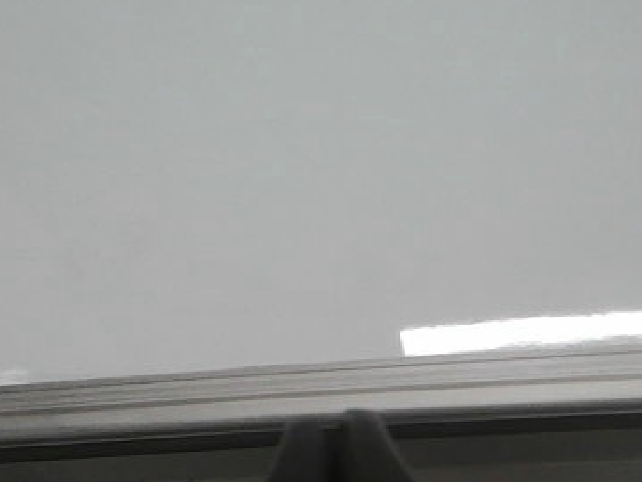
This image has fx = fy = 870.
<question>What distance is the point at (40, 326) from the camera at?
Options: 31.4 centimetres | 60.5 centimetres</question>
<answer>31.4 centimetres</answer>
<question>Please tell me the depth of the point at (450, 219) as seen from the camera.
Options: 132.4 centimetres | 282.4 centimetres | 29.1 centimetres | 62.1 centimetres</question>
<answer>29.1 centimetres</answer>
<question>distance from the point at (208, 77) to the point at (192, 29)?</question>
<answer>1.9 centimetres.</answer>
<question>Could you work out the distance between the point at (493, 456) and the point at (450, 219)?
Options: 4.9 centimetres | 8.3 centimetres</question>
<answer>8.3 centimetres</answer>
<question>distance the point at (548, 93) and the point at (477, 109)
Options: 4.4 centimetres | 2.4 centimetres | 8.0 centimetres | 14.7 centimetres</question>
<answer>2.4 centimetres</answer>
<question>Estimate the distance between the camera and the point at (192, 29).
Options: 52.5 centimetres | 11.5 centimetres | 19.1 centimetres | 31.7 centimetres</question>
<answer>31.7 centimetres</answer>
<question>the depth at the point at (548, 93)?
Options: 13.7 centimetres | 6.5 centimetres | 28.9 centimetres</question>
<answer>28.9 centimetres</answer>
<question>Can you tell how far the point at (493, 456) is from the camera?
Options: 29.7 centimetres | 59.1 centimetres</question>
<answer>29.7 centimetres</answer>
